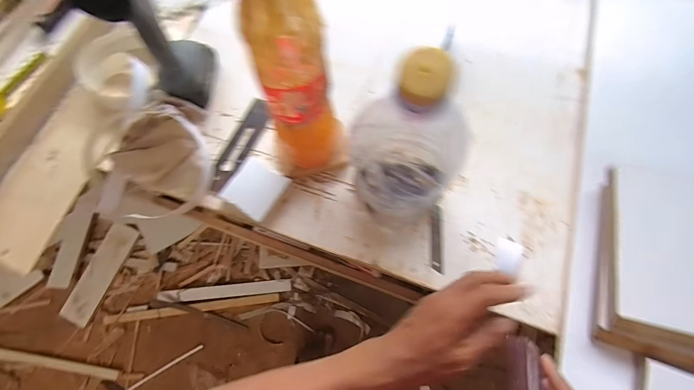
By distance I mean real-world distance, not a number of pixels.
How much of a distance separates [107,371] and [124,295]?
258 millimetres

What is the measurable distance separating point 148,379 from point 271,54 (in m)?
1.28

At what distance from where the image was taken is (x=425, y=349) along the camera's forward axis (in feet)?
0.94

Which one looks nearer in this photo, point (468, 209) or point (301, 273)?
point (468, 209)

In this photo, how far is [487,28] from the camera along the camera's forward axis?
58.8 centimetres

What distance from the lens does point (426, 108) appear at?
9.21 inches

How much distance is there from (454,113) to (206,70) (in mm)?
436

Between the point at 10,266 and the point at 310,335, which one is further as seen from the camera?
the point at 310,335

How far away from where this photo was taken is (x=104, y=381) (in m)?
1.15

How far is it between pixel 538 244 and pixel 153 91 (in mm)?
644

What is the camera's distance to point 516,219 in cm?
48.2

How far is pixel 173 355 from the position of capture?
3.773ft

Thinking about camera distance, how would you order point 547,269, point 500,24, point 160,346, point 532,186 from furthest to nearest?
point 160,346 → point 500,24 → point 532,186 → point 547,269

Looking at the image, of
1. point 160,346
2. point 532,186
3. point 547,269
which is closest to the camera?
point 547,269

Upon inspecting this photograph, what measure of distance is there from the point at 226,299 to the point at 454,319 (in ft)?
3.58

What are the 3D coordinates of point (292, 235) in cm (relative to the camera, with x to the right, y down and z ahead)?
(-8.0, 6.0, 48.6)

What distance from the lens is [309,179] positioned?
1.678ft

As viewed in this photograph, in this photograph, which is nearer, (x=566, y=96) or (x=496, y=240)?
(x=496, y=240)

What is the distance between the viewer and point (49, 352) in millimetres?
1199

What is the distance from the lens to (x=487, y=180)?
501 millimetres

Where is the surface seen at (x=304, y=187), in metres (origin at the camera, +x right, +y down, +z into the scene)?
(-0.066, -0.011, 0.510)

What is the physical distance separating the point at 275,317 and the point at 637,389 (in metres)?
1.03

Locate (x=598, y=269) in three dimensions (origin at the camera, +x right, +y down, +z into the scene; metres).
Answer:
(0.324, 0.096, 0.424)
